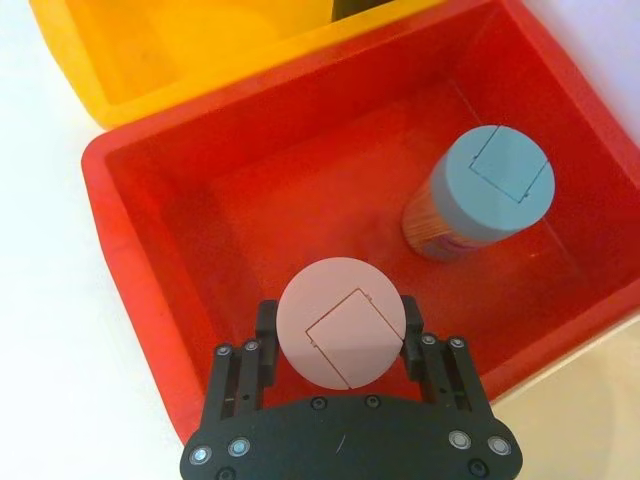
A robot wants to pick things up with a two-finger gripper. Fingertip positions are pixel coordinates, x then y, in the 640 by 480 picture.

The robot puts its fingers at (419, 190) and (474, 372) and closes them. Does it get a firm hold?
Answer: No

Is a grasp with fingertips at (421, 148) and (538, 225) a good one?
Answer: Yes

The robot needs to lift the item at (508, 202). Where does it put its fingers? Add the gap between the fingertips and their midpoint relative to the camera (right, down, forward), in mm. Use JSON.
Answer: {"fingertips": [[424, 147], [518, 256]], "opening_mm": 70, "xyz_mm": [74, -19, 194]}

